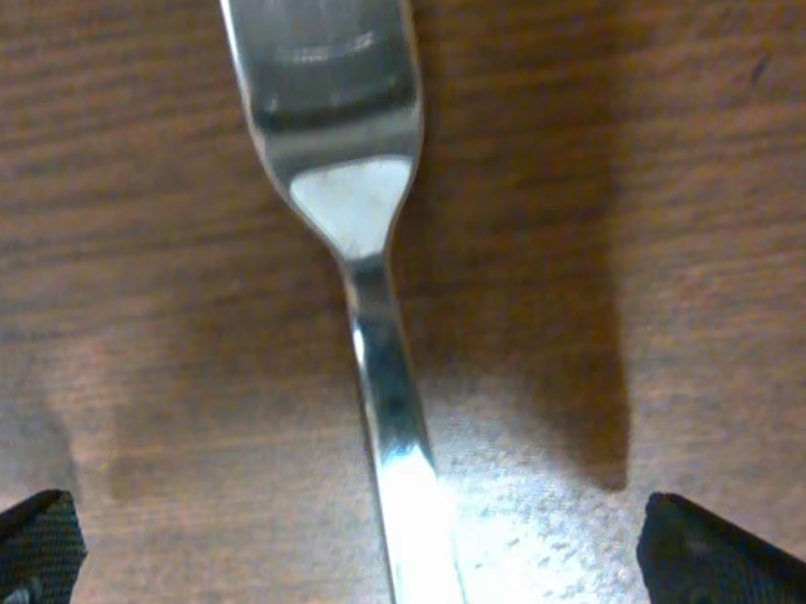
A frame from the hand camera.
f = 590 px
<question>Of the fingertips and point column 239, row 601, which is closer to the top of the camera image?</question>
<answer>the fingertips</answer>
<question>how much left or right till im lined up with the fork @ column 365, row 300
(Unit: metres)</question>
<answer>0.002 m to the right</answer>
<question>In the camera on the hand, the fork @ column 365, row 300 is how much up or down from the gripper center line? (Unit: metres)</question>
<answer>0.033 m up</answer>
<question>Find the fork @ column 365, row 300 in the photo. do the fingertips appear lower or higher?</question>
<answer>lower</answer>
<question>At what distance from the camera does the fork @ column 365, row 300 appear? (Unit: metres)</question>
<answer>0.094 m</answer>
